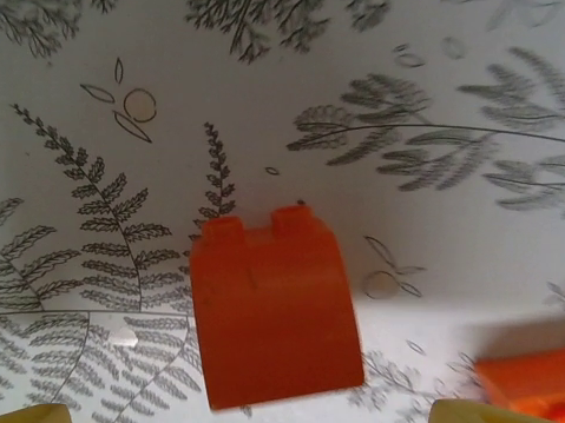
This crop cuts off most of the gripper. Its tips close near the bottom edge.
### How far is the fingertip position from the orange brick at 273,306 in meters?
0.024

